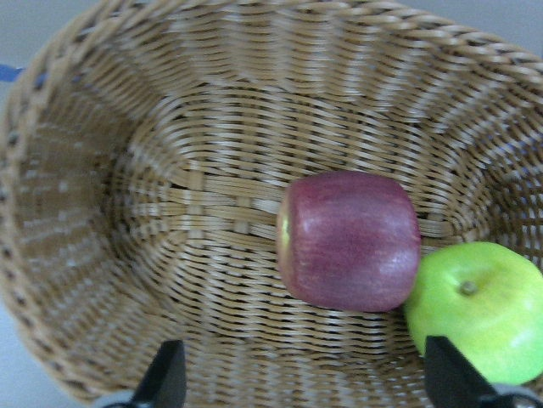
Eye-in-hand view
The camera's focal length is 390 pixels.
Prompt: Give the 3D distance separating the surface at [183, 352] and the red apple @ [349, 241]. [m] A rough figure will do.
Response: Around 0.10 meters.

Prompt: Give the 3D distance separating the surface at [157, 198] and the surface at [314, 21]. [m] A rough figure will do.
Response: Around 0.14 meters.

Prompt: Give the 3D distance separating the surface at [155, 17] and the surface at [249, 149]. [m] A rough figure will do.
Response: Around 0.09 meters.

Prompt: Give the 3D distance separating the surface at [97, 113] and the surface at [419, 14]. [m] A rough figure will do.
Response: Around 0.18 meters.

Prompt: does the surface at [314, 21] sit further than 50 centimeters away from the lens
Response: no

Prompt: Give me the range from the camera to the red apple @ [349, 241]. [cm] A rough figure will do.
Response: Close to 20 centimeters.

